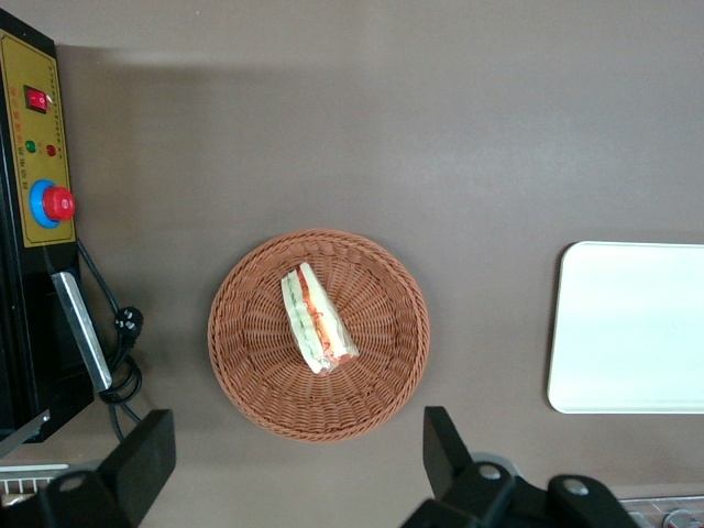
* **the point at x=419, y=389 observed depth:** 25.2in
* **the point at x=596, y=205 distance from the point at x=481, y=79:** 9.7in
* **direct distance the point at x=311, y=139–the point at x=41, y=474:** 24.3in
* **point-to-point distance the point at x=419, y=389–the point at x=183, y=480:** 15.1in
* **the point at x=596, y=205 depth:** 24.2in
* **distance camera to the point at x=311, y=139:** 22.9in
